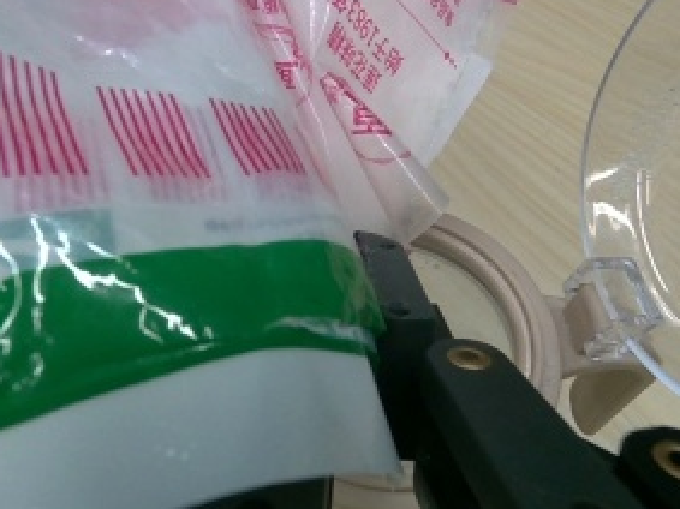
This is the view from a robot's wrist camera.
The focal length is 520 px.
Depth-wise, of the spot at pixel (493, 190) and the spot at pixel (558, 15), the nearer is the spot at pixel (493, 190).
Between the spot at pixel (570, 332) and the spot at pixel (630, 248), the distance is 0.9 inches.
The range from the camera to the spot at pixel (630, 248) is 4.5 inches.
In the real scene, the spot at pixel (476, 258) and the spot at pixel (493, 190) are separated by 5.6 inches, point to point.
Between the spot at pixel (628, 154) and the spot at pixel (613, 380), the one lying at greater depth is the spot at pixel (613, 380).
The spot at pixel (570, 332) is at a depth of 5.0 inches.
